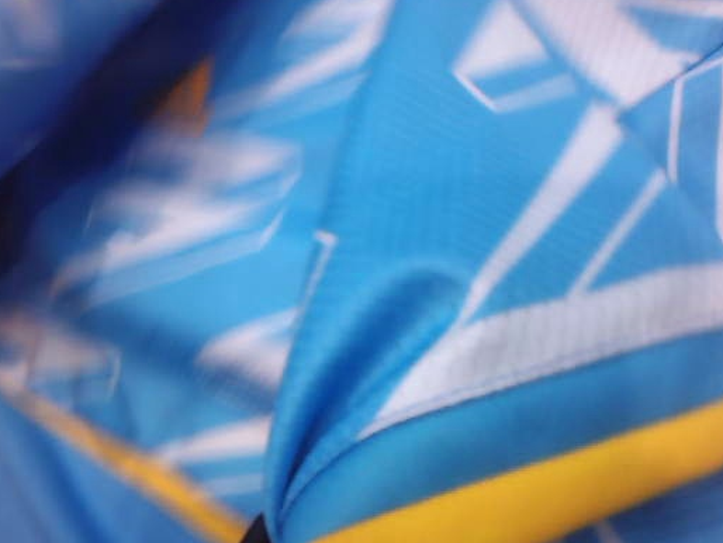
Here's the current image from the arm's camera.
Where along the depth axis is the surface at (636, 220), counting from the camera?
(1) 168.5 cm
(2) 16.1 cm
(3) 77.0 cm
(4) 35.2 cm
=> 2
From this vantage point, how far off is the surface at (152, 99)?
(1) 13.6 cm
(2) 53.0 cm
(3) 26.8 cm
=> 3
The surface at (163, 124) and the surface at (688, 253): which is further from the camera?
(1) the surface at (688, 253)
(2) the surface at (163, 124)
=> 2
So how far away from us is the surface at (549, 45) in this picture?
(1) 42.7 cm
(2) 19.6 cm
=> 2
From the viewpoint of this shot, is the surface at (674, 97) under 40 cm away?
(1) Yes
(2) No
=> 1
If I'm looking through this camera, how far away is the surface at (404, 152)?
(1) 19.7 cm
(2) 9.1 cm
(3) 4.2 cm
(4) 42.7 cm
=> 1
